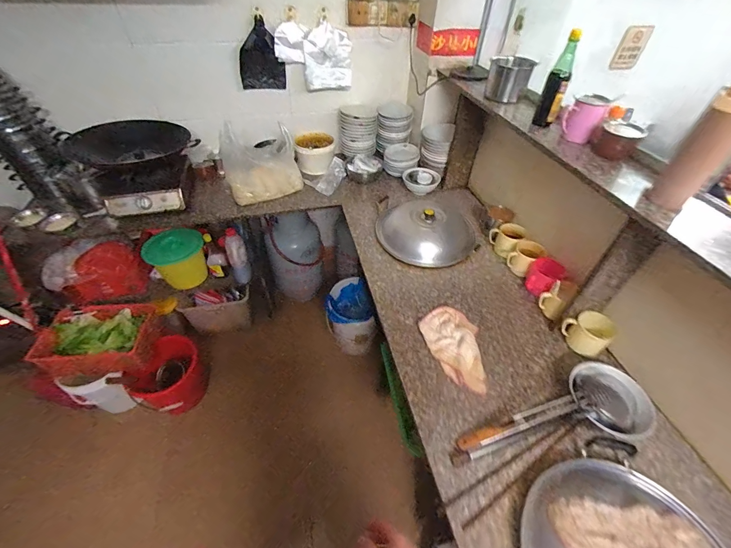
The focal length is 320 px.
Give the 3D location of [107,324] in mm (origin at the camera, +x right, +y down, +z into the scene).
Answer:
(-1140, 224, 1431)

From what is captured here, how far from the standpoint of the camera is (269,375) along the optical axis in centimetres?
180.4

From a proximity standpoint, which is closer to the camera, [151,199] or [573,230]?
[573,230]

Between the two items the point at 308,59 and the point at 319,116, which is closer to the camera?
the point at 308,59

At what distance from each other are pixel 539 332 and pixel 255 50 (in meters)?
1.542

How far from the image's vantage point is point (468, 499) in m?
0.696

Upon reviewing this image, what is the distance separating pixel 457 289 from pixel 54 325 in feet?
5.581

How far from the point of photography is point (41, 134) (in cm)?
150.6

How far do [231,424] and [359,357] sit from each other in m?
0.750

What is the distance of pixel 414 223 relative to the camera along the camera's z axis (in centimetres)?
123.9

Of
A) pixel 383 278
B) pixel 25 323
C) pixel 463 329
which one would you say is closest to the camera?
pixel 463 329

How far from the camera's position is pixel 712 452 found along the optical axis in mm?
741

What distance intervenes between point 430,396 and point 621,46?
2136 millimetres

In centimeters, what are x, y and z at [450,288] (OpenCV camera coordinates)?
(29.0, 5.0, 110.5)

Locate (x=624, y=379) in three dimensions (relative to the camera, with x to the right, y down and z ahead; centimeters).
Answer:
(64.6, 26.2, 80.6)

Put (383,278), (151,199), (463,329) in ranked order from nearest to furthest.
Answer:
(463,329)
(383,278)
(151,199)

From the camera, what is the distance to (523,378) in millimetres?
888

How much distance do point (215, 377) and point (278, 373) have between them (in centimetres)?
32.4

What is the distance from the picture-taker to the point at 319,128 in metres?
1.636

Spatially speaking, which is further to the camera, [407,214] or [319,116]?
[319,116]

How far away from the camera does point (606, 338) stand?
0.913m

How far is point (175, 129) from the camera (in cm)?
138.5

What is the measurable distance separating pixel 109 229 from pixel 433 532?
5.977ft
